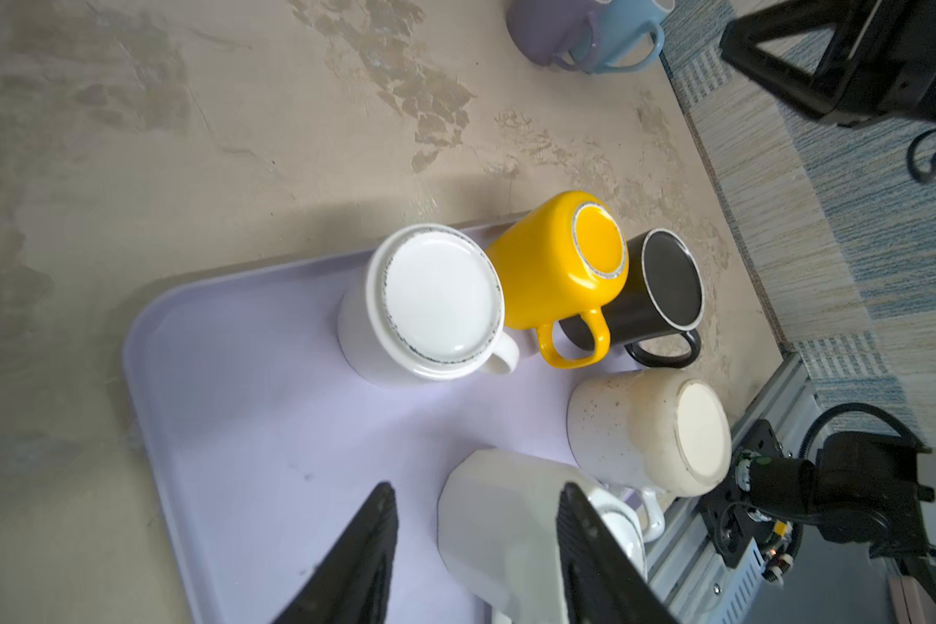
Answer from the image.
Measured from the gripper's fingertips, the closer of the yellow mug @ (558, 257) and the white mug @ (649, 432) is the yellow mug.
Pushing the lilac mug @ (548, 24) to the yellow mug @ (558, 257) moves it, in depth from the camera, closer
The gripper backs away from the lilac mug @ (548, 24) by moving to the left.
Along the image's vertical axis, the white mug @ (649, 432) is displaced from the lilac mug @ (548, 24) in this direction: down.
